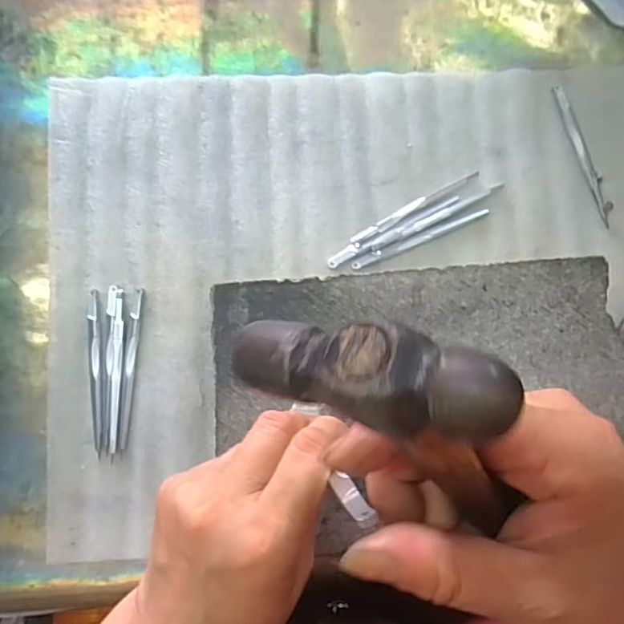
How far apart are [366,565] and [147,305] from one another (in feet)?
0.800

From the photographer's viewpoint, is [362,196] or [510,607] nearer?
[510,607]

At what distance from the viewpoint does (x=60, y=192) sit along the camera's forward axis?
13.95 inches

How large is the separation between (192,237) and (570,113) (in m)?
0.286

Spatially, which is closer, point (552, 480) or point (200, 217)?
point (552, 480)

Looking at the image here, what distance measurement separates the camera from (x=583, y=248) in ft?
1.189

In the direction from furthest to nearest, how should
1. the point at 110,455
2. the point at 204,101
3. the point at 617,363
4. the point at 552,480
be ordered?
the point at 204,101, the point at 110,455, the point at 617,363, the point at 552,480

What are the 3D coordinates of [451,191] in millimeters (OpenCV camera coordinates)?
(98, -84, 364)

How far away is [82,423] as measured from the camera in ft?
1.092

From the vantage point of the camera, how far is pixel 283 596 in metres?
0.197

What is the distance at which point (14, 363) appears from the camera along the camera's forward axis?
0.342 metres

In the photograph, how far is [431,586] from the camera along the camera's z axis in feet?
0.483

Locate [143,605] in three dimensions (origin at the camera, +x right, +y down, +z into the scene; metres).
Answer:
(-0.068, 0.120, 0.212)

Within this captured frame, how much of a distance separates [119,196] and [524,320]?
0.273 m

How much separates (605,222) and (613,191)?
2.3 centimetres

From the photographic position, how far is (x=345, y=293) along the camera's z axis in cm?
29.5

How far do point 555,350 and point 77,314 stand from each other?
0.297 m

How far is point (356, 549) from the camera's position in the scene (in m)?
0.151

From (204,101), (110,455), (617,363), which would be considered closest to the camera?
(617,363)

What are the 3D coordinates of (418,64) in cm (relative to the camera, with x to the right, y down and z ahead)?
(7.8, -18.2, 38.3)

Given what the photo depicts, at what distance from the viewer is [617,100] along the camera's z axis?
0.381 metres

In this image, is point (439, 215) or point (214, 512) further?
point (439, 215)

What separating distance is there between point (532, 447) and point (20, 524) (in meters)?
0.321
